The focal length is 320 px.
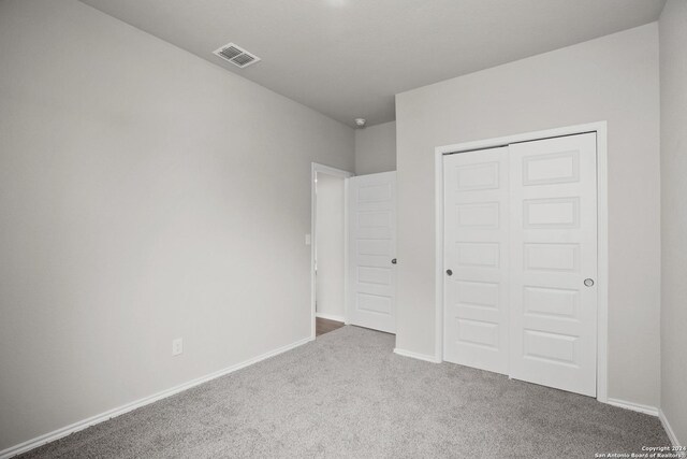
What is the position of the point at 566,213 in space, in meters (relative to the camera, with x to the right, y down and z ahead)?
(1.81, -0.13, 2.62)

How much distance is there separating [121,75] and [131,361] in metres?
2.08

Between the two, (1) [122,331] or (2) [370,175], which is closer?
(1) [122,331]

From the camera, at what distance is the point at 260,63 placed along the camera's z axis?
9.56 feet

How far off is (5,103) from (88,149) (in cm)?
43

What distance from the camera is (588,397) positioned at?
2.53 m

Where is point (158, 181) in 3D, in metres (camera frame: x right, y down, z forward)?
(-1.45, -0.38, 2.53)

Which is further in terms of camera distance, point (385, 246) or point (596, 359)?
point (385, 246)

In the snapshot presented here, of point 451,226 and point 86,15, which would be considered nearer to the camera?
point 86,15

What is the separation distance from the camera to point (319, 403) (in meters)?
2.41

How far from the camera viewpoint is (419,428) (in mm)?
2109

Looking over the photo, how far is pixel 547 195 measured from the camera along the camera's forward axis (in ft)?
8.84

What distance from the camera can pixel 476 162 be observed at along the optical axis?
3066 millimetres

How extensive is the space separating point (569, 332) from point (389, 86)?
110 inches

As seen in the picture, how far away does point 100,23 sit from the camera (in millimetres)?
2238

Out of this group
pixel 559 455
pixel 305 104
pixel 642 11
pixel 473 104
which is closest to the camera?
pixel 559 455

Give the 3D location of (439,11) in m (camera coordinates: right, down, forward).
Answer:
(0.66, -1.50, 2.22)

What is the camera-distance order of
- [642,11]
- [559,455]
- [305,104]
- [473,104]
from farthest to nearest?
[305,104], [473,104], [642,11], [559,455]

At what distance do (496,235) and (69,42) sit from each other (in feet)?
11.6

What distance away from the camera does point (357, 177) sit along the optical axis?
14.8ft

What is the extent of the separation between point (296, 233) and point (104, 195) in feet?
6.34

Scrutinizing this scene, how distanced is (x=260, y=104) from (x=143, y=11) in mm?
1255

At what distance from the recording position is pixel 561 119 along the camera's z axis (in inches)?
104
